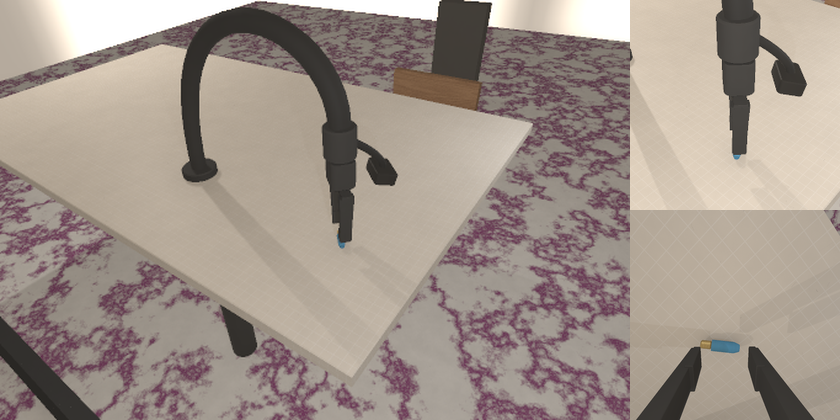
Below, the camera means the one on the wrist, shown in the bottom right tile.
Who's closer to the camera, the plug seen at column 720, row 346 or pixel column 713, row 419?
Looks like the plug seen at column 720, row 346.

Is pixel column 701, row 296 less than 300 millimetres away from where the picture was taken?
yes

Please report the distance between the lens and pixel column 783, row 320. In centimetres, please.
About 15.7 centimetres.

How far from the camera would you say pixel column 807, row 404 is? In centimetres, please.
I'd estimate 19.2 centimetres.

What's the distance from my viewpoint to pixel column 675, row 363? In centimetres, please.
Maybe 16.0 centimetres.

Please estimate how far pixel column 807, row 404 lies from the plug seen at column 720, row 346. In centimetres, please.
Looks like 16.5 centimetres.

